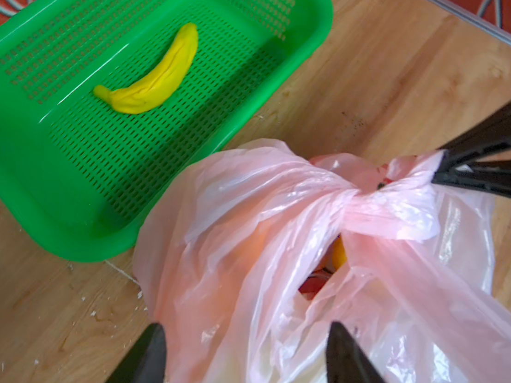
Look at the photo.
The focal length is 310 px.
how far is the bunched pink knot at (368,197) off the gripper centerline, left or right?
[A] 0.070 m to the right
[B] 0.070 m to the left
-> A
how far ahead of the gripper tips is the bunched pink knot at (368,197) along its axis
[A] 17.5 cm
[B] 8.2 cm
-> B
